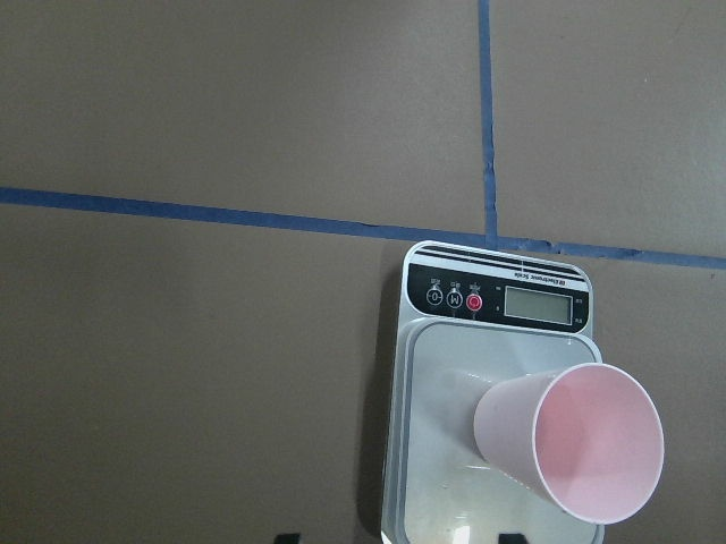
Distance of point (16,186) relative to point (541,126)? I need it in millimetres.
Straight line: 380 millimetres.
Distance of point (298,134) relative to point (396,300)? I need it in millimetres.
Straight line: 138 millimetres.
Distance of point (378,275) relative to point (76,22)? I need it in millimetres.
Straight line: 264 millimetres.
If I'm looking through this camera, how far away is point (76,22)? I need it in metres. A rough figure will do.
I'd say 0.35 metres.
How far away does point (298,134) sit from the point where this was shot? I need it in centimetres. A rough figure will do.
Approximately 38 centimetres.
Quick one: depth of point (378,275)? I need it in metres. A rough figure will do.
Depth: 0.37 metres.
